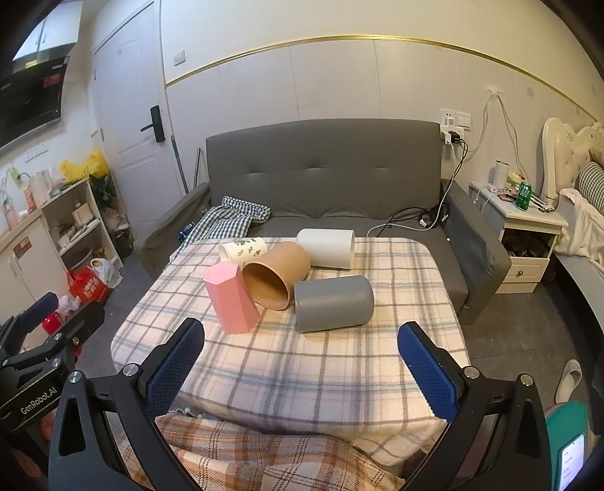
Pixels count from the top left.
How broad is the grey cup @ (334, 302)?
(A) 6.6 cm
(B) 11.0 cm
(A)
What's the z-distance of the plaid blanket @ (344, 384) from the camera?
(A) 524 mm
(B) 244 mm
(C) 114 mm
(B)
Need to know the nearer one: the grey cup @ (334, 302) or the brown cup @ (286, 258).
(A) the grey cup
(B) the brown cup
(A)
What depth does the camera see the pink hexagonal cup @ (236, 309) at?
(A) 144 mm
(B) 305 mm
(B)
